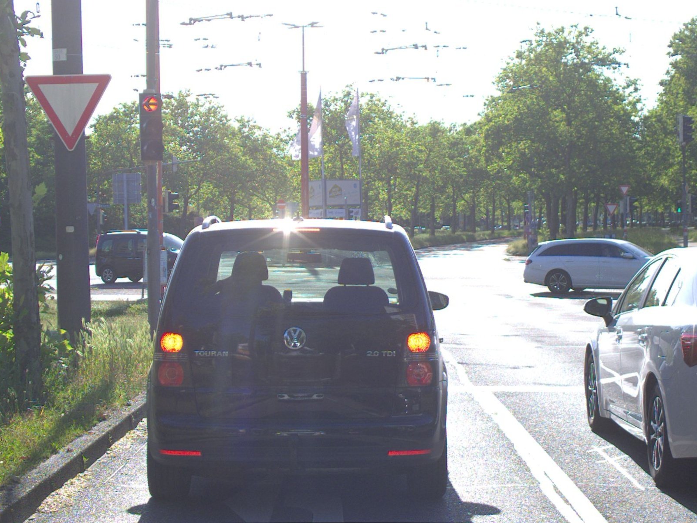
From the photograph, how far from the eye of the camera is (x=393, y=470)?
7.99 m

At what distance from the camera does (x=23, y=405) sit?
1180 cm

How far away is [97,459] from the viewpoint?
9.75m

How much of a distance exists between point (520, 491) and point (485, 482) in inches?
16.2

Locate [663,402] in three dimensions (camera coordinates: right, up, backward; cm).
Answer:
(198, -88, -941)

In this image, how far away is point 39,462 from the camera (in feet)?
30.2

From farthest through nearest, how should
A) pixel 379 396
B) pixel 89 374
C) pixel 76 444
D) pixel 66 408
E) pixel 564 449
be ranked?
pixel 89 374 > pixel 66 408 > pixel 564 449 > pixel 76 444 > pixel 379 396

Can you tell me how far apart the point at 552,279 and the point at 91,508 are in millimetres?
32933

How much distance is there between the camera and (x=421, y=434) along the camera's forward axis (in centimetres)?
803

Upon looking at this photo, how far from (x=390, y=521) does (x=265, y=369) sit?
105cm

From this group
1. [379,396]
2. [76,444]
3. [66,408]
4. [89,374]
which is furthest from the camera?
[89,374]

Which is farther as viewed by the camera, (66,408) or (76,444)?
(66,408)

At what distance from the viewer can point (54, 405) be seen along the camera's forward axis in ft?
39.8

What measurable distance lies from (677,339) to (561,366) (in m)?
9.08

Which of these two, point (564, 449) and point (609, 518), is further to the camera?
point (564, 449)

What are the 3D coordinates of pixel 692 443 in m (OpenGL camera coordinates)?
(1.95, -1.02, -8.47)

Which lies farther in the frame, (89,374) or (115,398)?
(89,374)

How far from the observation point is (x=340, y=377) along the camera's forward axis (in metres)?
8.03

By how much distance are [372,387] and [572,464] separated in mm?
2598

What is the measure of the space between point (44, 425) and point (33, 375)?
1944 millimetres

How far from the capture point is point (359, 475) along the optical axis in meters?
8.24

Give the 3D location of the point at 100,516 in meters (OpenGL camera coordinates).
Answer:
(-1.36, -1.39, -8.19)

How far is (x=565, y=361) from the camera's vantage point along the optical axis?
731 inches
